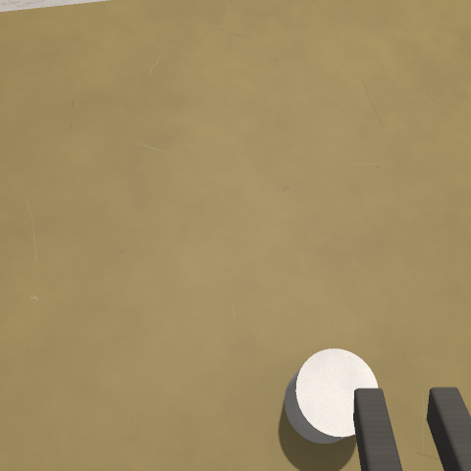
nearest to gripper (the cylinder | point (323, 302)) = the cylinder
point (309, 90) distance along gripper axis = 30 cm
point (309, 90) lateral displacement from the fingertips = 2 cm left
